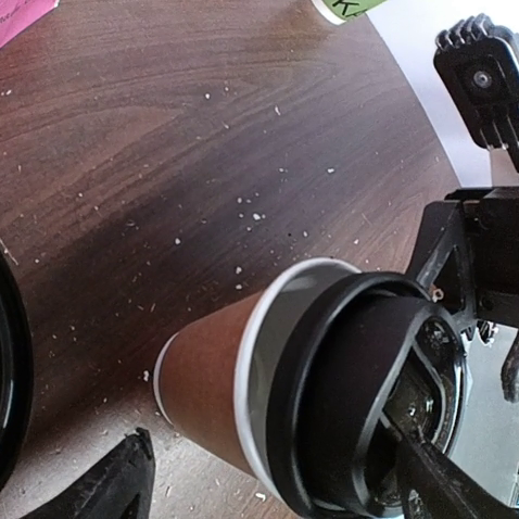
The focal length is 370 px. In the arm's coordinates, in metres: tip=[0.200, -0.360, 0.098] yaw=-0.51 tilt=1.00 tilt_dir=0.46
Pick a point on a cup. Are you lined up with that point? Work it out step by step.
Cup: at (232, 393)
Spot straight below the gripper: (274, 455)
Gap right in the picture: about -0.011 m
Gap up in the picture: about 0.018 m
Picture right, in the arm's axes = (cos(yaw), sin(yaw)) = (cos(-0.51), sin(-0.51)) = (0.873, -0.488)
Picture up, in the arm's axes = (-sin(yaw), cos(yaw)) = (0.488, 0.873)
Move = gap right * picture right + gap up * picture up = -0.011 * (0.873, -0.488) + 0.018 * (0.488, 0.873) = (-0.001, 0.021) m
Goal = tip + move = (0.200, -0.360) + (-0.001, 0.021) = (0.199, -0.339) m
Length of the move = sqrt((-0.001)^2 + 0.021^2) = 0.021 m
Lined up (within 0.02 m)? 0.021 >= 0.02, so no
